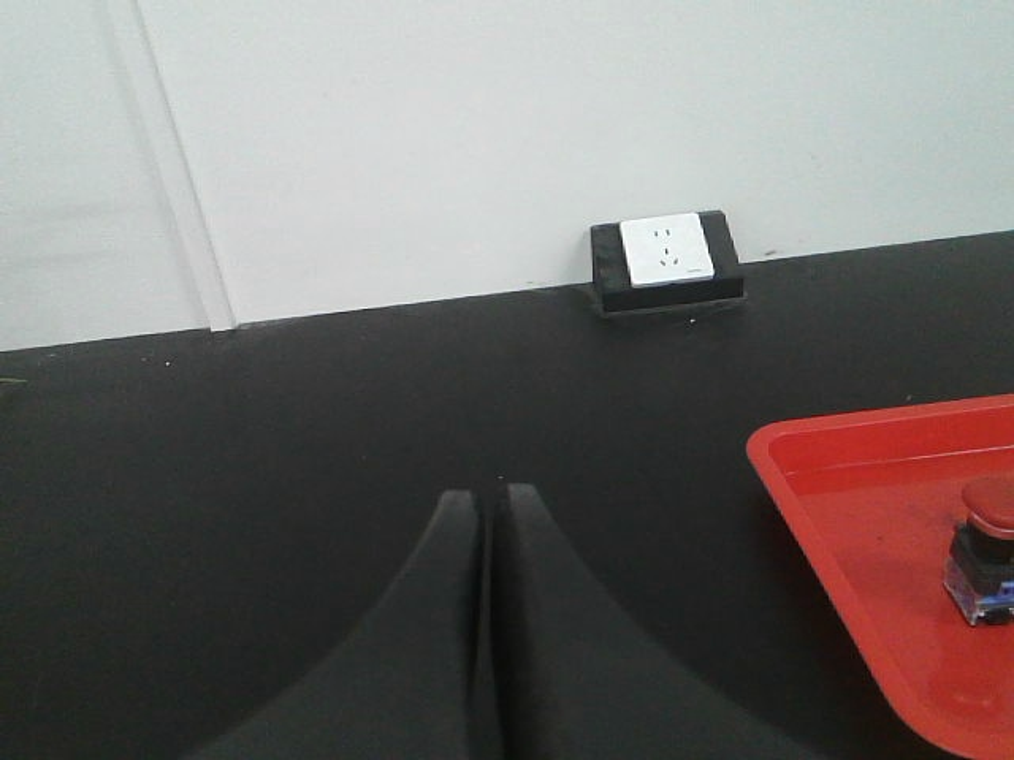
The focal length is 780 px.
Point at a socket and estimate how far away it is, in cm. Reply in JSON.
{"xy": [663, 246], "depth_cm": 83.2}
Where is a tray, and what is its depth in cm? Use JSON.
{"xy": [864, 483], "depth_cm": 53.1}
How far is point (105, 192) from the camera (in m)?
0.842
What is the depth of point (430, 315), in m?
0.871
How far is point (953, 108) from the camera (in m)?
0.824
